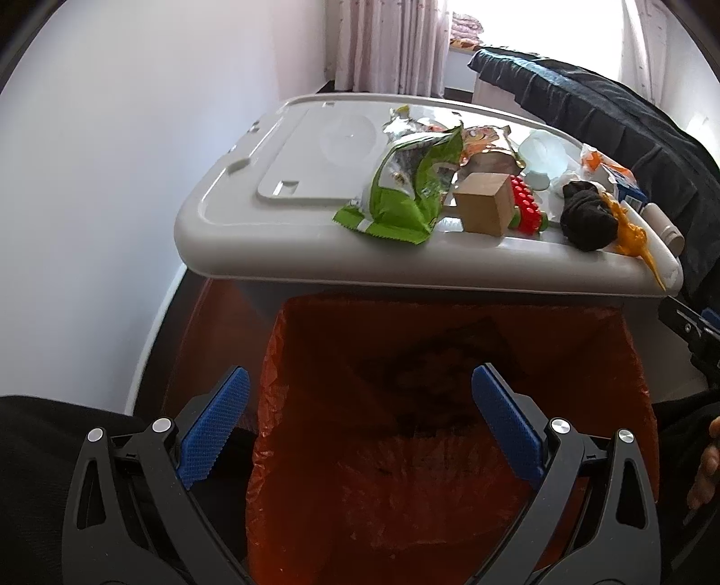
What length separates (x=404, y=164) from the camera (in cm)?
16.8

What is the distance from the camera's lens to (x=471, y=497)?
13.10 inches

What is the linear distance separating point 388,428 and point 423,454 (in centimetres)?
7.4

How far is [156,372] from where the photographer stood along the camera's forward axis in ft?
1.38

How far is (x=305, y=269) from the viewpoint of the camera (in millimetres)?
184

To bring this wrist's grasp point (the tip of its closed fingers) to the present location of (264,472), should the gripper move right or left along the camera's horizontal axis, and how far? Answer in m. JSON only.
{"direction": "left", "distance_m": 0.061}

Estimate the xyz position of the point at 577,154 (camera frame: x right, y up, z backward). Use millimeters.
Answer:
(420, 272, -368)

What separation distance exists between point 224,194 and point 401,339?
0.22 meters

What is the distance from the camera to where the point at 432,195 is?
0.610 ft

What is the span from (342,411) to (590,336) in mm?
311

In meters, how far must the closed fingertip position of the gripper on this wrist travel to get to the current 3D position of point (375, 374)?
0.18

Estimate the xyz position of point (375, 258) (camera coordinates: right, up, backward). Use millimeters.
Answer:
(9, 23, -180)

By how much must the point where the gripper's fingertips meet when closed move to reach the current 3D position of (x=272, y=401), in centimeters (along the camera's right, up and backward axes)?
(-6.0, -3.8, -4.0)

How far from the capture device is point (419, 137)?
0.562 ft

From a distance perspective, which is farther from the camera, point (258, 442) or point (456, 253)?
point (456, 253)

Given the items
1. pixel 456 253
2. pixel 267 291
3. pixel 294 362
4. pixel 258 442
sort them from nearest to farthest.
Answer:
pixel 258 442
pixel 456 253
pixel 294 362
pixel 267 291

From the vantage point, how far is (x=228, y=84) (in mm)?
540

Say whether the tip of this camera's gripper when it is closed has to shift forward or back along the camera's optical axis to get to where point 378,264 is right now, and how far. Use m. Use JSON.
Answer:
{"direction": "forward", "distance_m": 0.050}

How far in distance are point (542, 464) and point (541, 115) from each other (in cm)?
96.2

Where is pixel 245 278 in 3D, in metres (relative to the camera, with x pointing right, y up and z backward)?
(-0.087, 0.011, -0.192)

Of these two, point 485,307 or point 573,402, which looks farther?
point 573,402

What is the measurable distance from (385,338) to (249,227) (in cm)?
15.0

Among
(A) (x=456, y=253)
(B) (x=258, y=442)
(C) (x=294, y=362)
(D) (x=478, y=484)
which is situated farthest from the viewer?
(D) (x=478, y=484)

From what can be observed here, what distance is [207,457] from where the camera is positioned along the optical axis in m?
0.07

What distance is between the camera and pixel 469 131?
28.2 cm

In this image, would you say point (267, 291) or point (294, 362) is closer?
point (294, 362)

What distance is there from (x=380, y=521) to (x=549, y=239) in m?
0.43
